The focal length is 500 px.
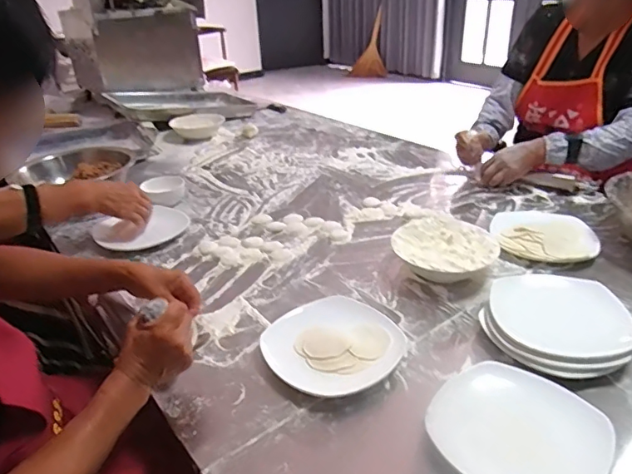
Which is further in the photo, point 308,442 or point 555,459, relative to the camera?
point 308,442

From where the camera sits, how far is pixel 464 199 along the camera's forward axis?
1.105 m

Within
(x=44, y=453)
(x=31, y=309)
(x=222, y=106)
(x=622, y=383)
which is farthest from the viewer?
(x=222, y=106)

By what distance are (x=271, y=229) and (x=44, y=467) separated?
60.6cm

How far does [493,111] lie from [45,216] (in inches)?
41.16

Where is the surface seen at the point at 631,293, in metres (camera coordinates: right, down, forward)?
(0.486, 0.088, 0.778)

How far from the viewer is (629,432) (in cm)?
56.8

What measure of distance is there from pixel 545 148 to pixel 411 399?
70.7 cm

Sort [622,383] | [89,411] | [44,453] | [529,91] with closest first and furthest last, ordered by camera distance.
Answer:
1. [44,453]
2. [89,411]
3. [622,383]
4. [529,91]

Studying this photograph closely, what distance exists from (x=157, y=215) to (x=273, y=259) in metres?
0.294

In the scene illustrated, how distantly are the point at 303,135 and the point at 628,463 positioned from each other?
3.906 feet

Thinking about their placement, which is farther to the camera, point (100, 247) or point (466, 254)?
point (100, 247)

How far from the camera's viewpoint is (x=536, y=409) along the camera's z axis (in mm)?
552

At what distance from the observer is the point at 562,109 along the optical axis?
3.864ft

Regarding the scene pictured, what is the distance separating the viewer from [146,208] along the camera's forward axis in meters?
0.990

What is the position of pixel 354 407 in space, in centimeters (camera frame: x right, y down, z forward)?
(4.7, 20.8, 61.6)

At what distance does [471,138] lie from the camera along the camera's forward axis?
1132 millimetres

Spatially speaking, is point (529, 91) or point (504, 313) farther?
point (529, 91)

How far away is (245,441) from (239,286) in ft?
1.023

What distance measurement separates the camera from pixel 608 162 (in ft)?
3.479

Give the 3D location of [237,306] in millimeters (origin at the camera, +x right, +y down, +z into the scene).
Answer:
(-124, 110, 798)

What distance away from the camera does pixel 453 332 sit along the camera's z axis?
0.721 metres

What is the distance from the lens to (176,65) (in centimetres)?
189.4
